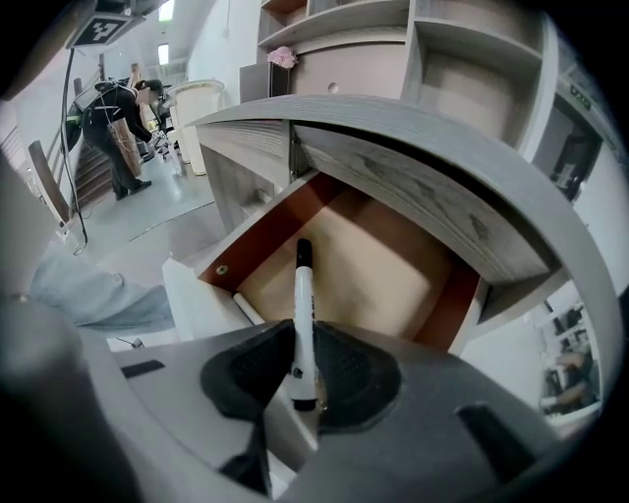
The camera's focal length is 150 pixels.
Prompt: the depth at the white marker seen at (302, 315)? (Unit: cm) Use a full sentence.
Response: The white marker seen at (302, 315) has a depth from the camera of 10.9 cm.

Prompt: Estimate depth: the thin white stick seen at (247, 312). (Unit: cm) Use a full sentence.
Response: The thin white stick seen at (247, 312) appears at a camera distance of 14.4 cm.

Prompt: How far off is the point at (201, 193) from whoever took this picture? (Unit: cm) Use a full sentence.
Response: The point at (201, 193) appears at a camera distance of 84.5 cm.

Prompt: Which is nearer to the camera, would you say: the point at (238, 258) or the point at (334, 241)? Use a full sentence.
Response: The nearer to the camera, of the point at (238, 258) and the point at (334, 241), is the point at (238, 258).

Prompt: Please report the distance between the lens and the point at (283, 271). (Unit: cm) Tell me briefly.
Response: The depth at the point at (283, 271) is 16.2 cm.

